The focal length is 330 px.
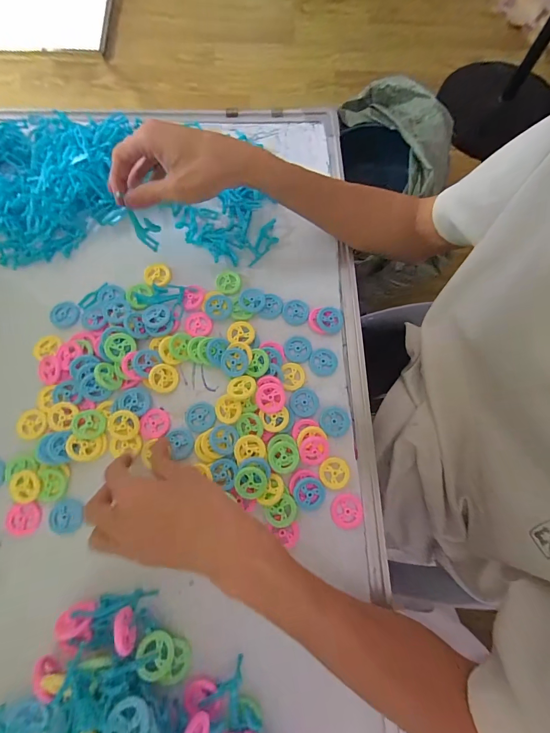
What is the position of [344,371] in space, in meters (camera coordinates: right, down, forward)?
(0.074, 0.005, 0.356)

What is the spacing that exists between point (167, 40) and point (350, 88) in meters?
0.67

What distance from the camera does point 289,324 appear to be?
1.210ft

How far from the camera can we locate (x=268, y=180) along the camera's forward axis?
12.10 inches

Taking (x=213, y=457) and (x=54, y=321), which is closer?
(x=213, y=457)

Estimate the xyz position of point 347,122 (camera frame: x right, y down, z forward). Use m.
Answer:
(0.167, -0.565, 0.770)

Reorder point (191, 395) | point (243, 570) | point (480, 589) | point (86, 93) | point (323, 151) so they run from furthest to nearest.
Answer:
point (86, 93) > point (323, 151) > point (480, 589) > point (191, 395) > point (243, 570)

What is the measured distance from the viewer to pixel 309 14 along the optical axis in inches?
48.48

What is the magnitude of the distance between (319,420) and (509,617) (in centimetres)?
20.5

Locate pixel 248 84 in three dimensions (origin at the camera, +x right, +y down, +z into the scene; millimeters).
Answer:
(-94, -982, 1156)

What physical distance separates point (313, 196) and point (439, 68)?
53.88 inches

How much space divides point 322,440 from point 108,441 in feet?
0.69

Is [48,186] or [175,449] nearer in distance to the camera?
[175,449]

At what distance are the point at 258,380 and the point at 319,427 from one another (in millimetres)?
77

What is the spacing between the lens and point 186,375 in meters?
0.35

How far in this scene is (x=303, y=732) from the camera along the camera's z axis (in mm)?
332

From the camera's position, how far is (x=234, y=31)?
1.20 m

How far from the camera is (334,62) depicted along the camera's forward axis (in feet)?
3.82

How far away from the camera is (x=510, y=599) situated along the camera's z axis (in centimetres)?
25.9

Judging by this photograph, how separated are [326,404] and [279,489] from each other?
0.318ft

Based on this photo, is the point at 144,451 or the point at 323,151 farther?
the point at 323,151

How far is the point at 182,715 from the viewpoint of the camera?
266mm

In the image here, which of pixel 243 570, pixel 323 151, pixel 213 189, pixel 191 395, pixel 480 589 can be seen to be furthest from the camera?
pixel 323 151
